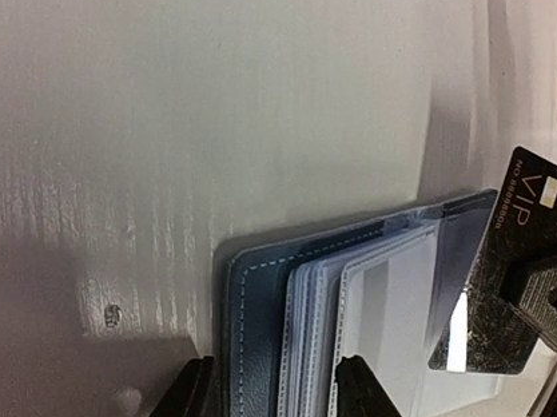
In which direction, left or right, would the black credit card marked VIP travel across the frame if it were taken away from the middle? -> right
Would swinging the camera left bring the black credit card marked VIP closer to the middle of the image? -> no
